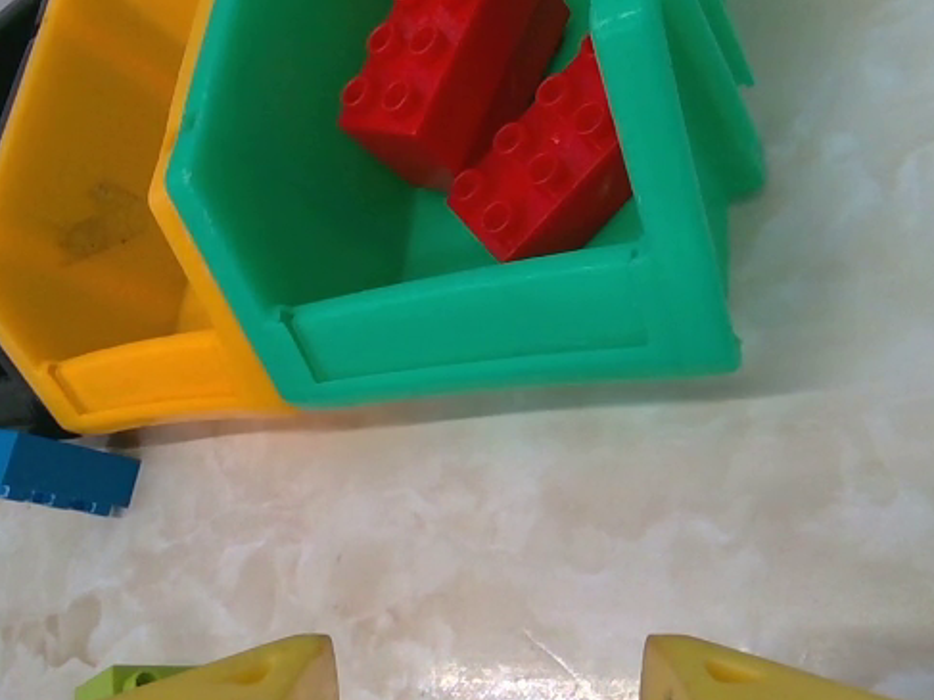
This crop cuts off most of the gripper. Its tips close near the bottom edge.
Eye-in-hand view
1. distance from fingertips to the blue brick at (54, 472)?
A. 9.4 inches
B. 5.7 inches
A. 9.4 inches
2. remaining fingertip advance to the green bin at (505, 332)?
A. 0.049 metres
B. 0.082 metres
B. 0.082 metres
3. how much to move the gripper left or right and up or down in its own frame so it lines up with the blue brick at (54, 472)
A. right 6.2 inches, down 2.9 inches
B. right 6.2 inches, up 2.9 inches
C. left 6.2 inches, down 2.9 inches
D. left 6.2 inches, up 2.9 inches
C. left 6.2 inches, down 2.9 inches
